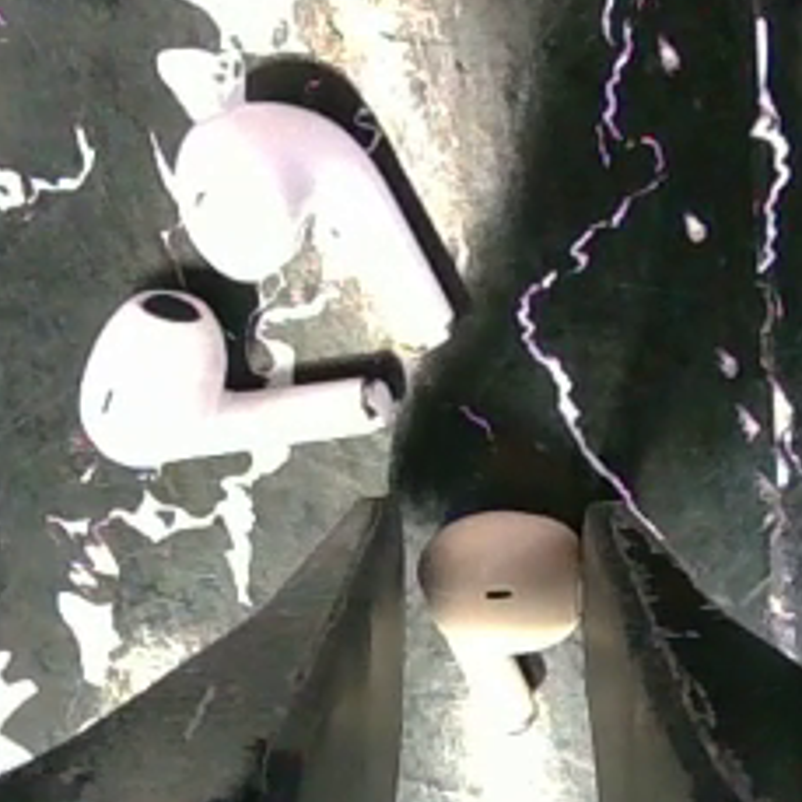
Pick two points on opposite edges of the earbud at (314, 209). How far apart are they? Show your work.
Actual span ≈ 2.5 cm
Edges: (175, 159), (422, 249)
Span in the image = √((422 − 175)² + (249 − 159)²) = 263 px
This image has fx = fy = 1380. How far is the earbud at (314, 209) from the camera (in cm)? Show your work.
Distance = focal length × actual span / span in the image = 1380 × 2.5 / 263 = 13.1 cm
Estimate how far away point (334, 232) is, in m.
0.140
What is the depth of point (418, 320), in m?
0.140
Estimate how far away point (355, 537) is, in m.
0.131
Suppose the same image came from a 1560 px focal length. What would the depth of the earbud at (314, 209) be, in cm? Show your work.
Distance = focal length × actual span / span in the image = 1560 × 2.5 / 263 = 14.8 cm
